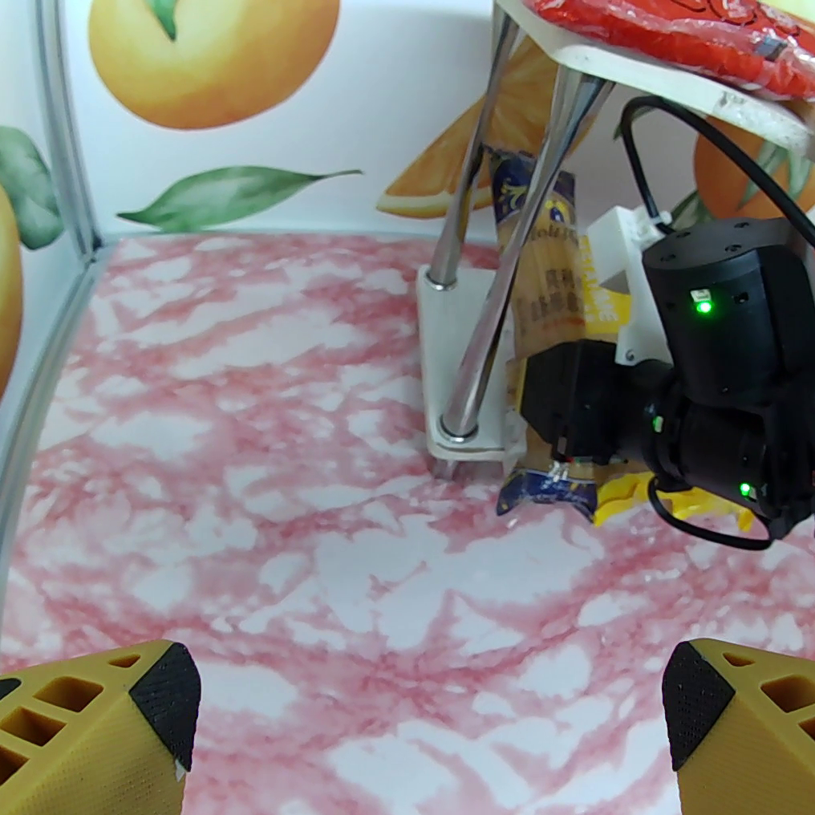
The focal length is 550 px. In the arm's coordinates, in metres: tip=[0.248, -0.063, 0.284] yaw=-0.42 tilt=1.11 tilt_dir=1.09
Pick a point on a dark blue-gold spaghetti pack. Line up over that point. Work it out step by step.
Dark blue-gold spaghetti pack: at (551, 265)
Going straight down, the gripper lands at: (352, 730)
Gap right in the image ≈ 0.115 m
Gap up in the image ≈ 0.270 m
Image right, in the arm's axes = (cos(yaw), sin(yaw)) = (cos(-0.42), sin(-0.42)) = (0.913, -0.408)
Image up, in the arm's axes = (-sin(yaw), cos(yaw)) = (0.408, 0.913)
Move = gap right × image right + gap up × image up = 0.115 × (0.913, -0.408) + 0.270 × (0.408, 0.913) = (0.215, 0.200) m
New position = tip + move = (0.248, -0.063) + (0.215, 0.200) = (0.463, 0.137) m
Distance to move = √(0.215² + 0.200²) = 0.294 m
Lined up already (within 0.02 m)? 0.294 ≥ 0.02, so no
